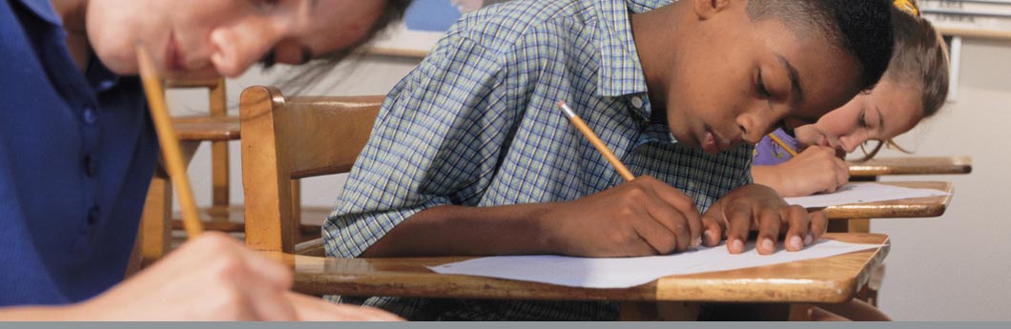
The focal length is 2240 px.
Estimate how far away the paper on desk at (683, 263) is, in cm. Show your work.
Edge pixels: (427, 269), (882, 246)
True span ≈ 40.1 cm
Apparent span = √((882 - 427)² + (269 - 246)²) = 456 px
Depth = focal length × true span / apparent span = 2240 × 40.1 / 456 = 197.0 cm
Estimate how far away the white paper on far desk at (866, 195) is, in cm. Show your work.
Edge pixels: (790, 204), (938, 189)
True span ≈ 18.4 cm
Apparent span = √((938 - 790)² + (204 - 189)²) = 149 px
Depth = focal length × true span / apparent span = 2240 × 18.4 / 149 = 276.6 cm
